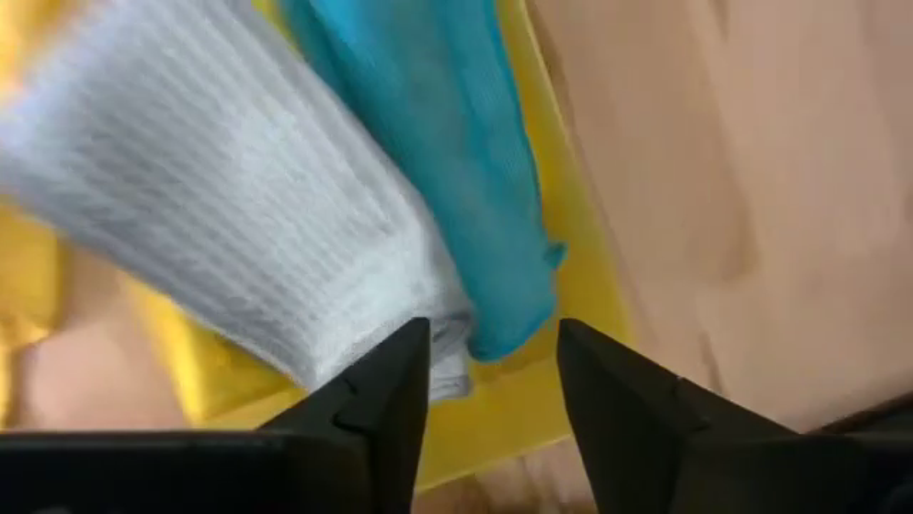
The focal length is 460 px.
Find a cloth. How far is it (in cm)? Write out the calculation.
Position in the image: (189, 154)
Edge pixels: (53, 50), (471, 322)
Size in pixels = √((471 − 53)² + (322 − 50)²) = 499 px
Actual size ≈ 13.1 cm
Depth = focal length × actual size ÷ size in pixels = 460 × 13.1 ÷ 499 = 12.1 cm
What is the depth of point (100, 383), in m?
0.24
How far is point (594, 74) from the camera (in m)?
0.23
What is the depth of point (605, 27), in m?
0.22
